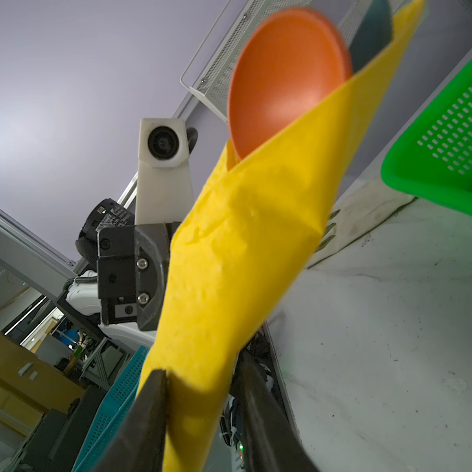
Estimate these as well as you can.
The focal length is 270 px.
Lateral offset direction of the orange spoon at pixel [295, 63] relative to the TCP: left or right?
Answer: Hmm, right.
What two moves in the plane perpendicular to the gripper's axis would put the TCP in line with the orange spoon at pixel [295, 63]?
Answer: In the end effector's frame, pointing the fingers straight at the orange spoon at pixel [295, 63] calls for a shift of 0.025 meters to the right and 0.092 meters up.
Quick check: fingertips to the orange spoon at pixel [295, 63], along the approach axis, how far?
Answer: The orange spoon at pixel [295, 63] is 0.014 meters ahead.
